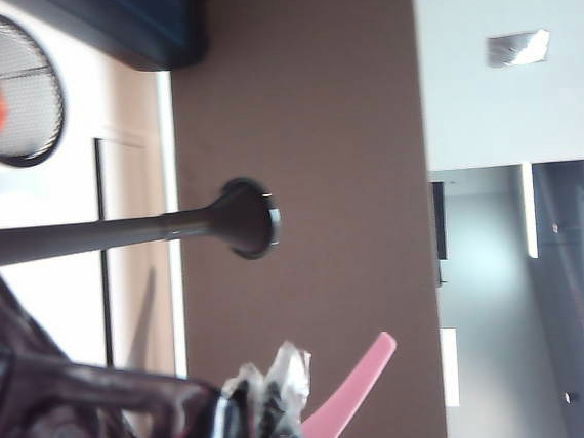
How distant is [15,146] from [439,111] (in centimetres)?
215.9

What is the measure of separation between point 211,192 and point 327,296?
0.654 ft

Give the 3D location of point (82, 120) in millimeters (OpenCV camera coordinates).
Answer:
(-211, -100, 474)

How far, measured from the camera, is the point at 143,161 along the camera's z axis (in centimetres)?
57.9

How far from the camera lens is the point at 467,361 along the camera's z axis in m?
4.170

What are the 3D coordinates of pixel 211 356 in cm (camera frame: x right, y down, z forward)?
(-10.4, 17.8, 61.0)

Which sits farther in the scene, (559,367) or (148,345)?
(559,367)

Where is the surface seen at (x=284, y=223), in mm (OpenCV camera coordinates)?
(-9, 6, 576)

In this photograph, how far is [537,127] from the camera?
2.122 metres

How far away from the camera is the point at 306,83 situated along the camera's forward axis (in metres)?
0.563

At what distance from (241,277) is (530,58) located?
1.960 meters

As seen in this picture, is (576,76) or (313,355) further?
(576,76)

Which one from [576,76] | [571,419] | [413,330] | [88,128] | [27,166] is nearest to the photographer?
[27,166]

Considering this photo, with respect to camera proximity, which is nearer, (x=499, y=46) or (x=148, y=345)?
(x=148, y=345)

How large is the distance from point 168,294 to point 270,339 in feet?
0.469

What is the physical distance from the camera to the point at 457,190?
438.3cm

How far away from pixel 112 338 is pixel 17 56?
0.970 ft

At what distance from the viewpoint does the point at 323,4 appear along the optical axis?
554 millimetres

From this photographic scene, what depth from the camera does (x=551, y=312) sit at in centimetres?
415.2

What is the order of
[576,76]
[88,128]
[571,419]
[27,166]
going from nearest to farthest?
[27,166], [88,128], [576,76], [571,419]

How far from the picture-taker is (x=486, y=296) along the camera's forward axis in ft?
13.802

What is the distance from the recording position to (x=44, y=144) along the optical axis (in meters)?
0.304

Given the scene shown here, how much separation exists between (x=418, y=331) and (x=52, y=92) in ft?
1.402
